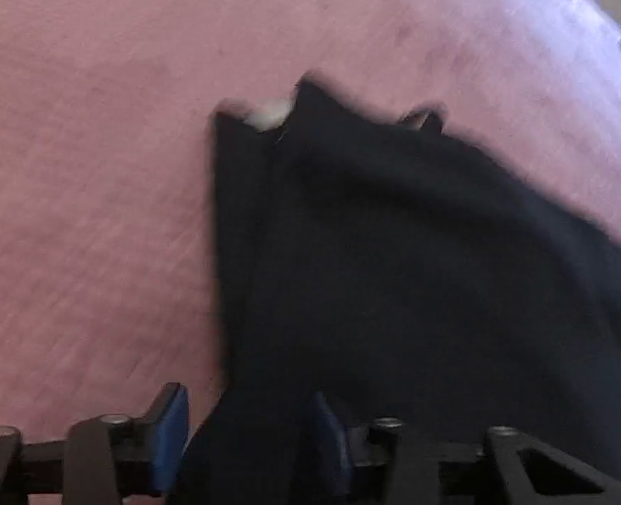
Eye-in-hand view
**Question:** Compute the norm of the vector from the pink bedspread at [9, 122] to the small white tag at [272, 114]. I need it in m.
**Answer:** 0.150

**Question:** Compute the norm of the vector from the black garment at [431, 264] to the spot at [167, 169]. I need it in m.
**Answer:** 0.142

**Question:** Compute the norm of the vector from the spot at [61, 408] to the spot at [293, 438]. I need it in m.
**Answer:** 0.090

